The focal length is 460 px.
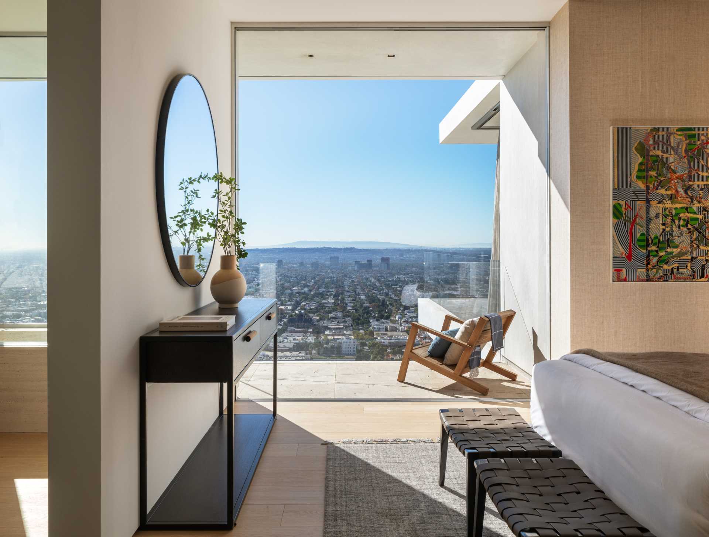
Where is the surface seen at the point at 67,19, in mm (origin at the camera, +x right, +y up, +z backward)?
(-971, 843, -1545)

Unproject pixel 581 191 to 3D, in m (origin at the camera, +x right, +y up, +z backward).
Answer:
(1.61, 0.55, -3.23)

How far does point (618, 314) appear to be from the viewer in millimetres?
3238

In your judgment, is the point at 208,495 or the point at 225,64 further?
the point at 225,64

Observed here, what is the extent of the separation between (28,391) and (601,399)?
10.6ft

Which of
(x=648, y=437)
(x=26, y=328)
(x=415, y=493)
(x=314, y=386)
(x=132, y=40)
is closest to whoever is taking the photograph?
(x=648, y=437)

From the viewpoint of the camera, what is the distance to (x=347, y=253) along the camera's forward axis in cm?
382

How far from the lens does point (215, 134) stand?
122 inches

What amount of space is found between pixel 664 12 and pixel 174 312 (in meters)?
3.81

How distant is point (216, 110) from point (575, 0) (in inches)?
104

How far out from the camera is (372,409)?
11.0ft

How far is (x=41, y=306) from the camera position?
2951 millimetres

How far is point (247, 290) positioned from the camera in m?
3.70

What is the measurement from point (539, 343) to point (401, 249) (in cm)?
133

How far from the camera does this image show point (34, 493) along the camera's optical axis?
2176 millimetres

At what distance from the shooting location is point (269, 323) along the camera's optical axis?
2.84 metres

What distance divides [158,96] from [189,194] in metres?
0.53

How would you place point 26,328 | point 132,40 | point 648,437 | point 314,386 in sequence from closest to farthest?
point 648,437
point 132,40
point 26,328
point 314,386

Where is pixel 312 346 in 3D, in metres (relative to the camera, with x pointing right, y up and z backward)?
(-0.34, -0.64, -3.78)

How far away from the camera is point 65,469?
158 cm

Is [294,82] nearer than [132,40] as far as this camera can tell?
No

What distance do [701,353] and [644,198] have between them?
137 centimetres

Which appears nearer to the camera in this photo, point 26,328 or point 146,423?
point 146,423
